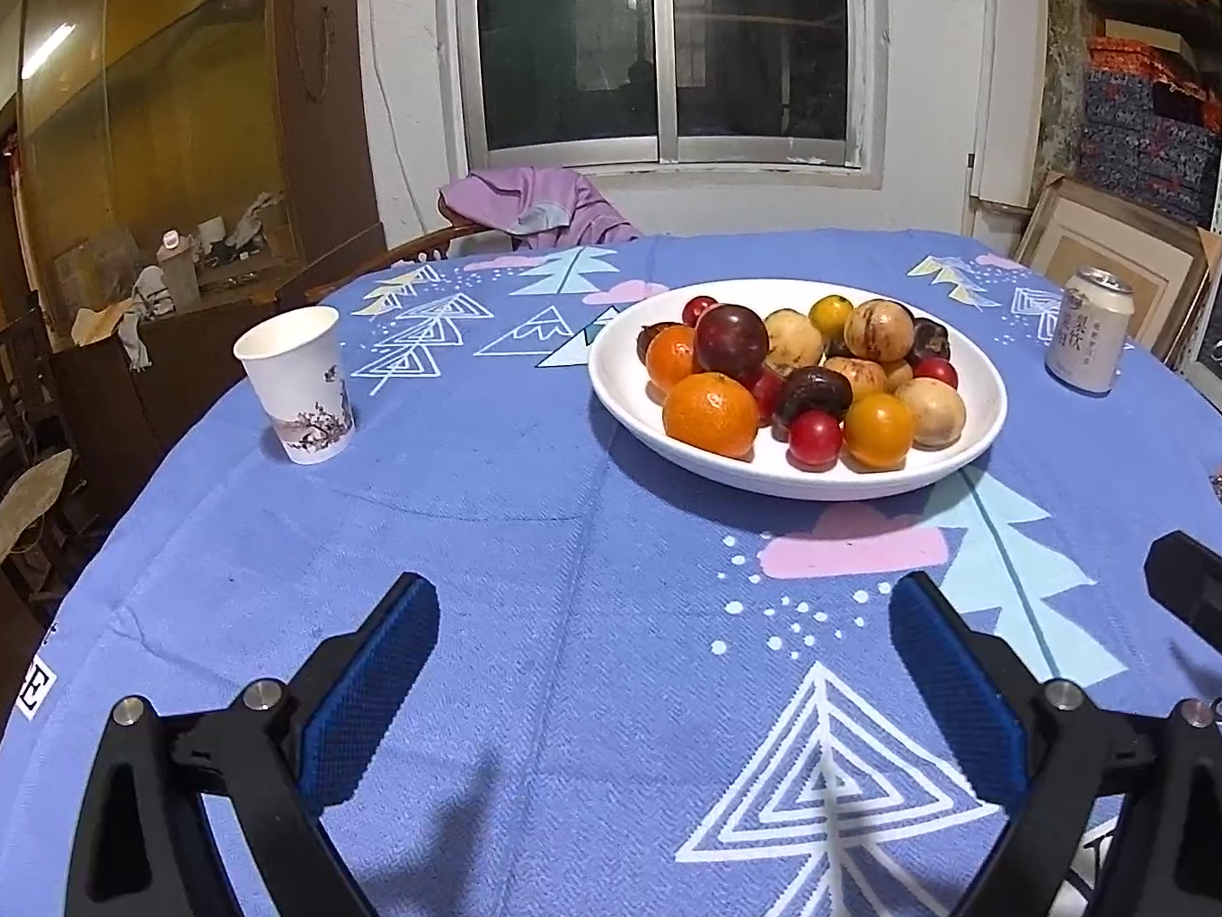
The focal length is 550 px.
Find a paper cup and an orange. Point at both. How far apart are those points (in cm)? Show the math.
Paper cup: at (299, 386), depth ≈ 27.3 cm
Orange: at (710, 413), depth ≈ 25.6 cm
Offset in the image plane ≈ 23.5 cm
Depth offset = 27.3 − 25.6 = 1.7 cm
Distance = √(offset in the image plane² + depth offset²) = √(23.5² + 1.7²) = 23.6 cm
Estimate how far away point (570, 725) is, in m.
0.172
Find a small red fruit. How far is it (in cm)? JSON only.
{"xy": [813, 440], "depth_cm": 26.5}
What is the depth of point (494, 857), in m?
0.128
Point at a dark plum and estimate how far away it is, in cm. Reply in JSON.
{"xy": [730, 341], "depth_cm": 27.6}
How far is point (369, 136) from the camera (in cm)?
118.5
